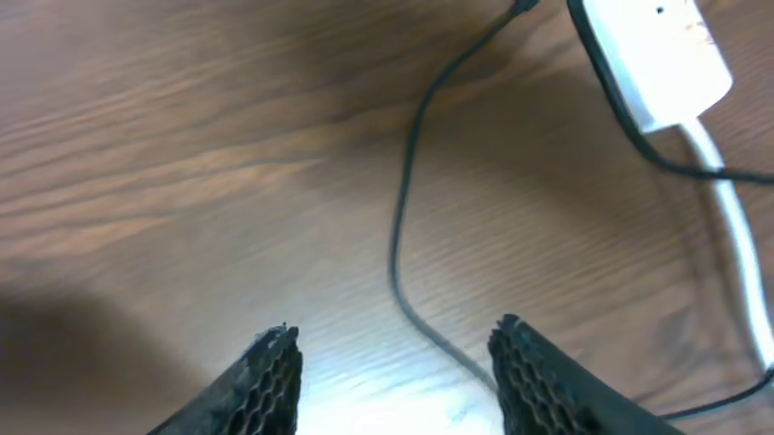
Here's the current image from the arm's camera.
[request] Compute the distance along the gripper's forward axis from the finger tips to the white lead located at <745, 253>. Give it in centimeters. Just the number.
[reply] 16.0
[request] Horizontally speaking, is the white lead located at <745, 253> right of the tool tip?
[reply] Yep.
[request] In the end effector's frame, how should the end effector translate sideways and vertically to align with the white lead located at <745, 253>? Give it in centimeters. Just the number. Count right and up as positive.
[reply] [24.5, -6.2]
